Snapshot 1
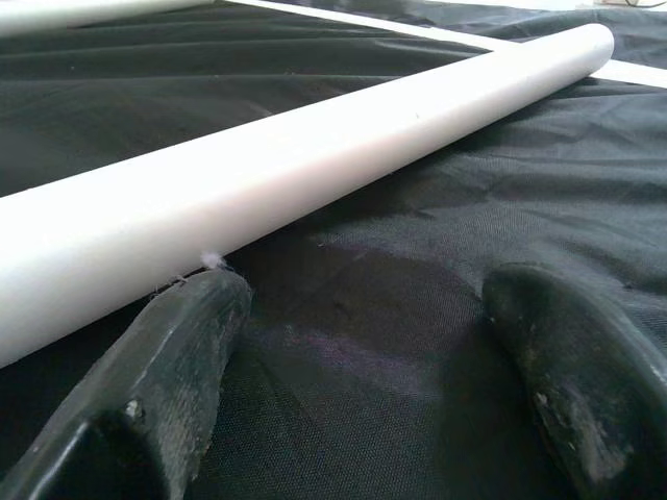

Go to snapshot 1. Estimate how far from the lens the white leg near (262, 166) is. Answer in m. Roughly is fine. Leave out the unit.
0.11
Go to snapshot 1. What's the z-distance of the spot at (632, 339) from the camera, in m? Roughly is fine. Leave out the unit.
0.06
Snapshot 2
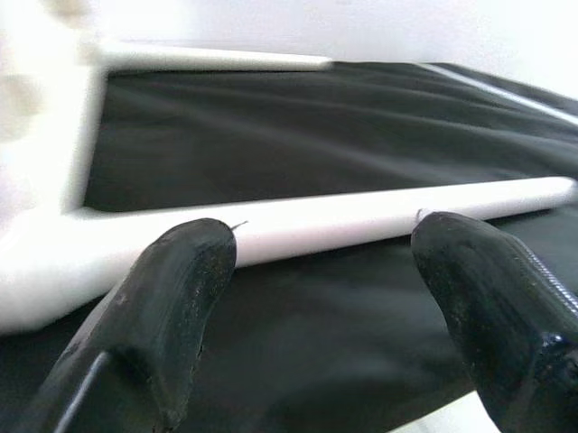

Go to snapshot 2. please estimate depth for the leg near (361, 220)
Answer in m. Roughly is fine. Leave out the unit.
0.22
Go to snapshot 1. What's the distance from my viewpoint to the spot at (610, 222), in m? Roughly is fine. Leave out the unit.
0.13
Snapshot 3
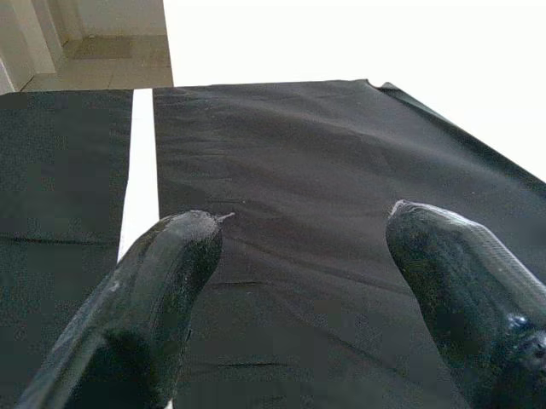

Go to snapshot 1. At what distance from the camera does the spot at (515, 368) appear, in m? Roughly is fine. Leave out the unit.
0.09
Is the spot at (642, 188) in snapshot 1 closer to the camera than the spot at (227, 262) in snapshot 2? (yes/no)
No.
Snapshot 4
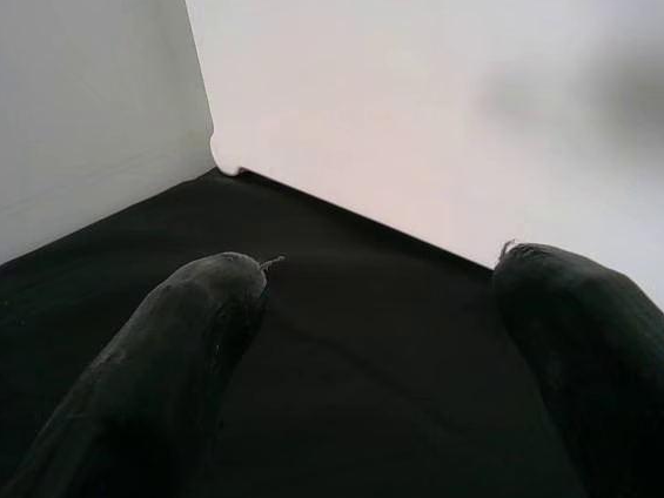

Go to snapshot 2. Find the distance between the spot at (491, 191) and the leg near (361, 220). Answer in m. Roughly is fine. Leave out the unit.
0.14
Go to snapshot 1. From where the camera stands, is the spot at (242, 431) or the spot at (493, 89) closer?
spot at (242, 431)
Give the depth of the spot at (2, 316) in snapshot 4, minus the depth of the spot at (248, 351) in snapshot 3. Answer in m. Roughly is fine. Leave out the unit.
0.21
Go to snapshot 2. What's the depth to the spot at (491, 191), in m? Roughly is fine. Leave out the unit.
0.29
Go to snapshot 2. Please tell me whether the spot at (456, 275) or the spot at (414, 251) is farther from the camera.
spot at (414, 251)
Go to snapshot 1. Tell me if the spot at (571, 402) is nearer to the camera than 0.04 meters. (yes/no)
No.
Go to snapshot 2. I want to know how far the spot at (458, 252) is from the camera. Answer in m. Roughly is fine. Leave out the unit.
0.08
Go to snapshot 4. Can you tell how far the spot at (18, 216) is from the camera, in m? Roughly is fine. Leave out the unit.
0.47
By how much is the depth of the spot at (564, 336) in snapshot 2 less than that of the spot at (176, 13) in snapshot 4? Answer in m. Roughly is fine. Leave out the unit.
0.45
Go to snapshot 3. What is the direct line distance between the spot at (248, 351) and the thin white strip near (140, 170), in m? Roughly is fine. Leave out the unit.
0.20
